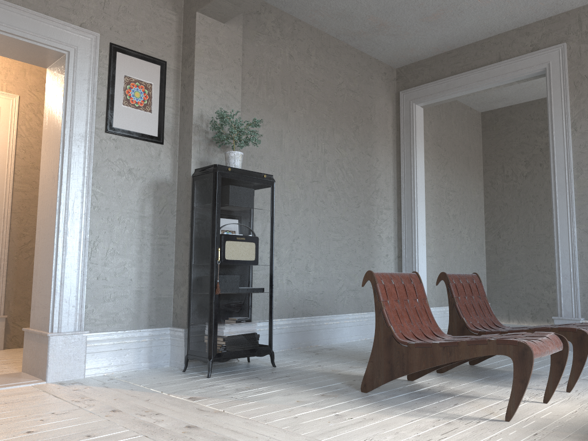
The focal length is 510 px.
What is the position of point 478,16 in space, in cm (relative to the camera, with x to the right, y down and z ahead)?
(165, -206, 515)

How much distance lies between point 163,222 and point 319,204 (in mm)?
1783

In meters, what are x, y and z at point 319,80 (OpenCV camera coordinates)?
(0.04, -1.48, 5.37)

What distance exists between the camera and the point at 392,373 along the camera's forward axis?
113 inches

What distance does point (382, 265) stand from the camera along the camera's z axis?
592cm

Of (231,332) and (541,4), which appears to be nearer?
(231,332)

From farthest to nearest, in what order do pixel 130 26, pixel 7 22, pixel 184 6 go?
pixel 184 6, pixel 130 26, pixel 7 22

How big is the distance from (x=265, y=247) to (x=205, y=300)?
605 mm

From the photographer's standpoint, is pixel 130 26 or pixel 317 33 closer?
pixel 130 26

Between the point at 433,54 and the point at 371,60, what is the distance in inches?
29.1

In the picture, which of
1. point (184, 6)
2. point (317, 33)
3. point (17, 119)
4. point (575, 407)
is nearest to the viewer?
point (575, 407)

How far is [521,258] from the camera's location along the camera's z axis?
7.48 meters

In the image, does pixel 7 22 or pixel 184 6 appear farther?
pixel 184 6

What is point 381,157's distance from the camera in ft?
19.9

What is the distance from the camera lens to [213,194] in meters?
3.56

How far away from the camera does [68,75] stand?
11.4ft

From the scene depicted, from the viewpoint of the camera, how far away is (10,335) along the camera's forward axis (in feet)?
15.4

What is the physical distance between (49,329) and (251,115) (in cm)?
243

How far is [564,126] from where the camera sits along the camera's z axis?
4.93m

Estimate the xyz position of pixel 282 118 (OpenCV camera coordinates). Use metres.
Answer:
(-0.33, -0.99, 4.93)

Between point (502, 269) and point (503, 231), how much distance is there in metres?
0.57

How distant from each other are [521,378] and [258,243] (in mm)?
2068

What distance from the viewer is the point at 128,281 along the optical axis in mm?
3695
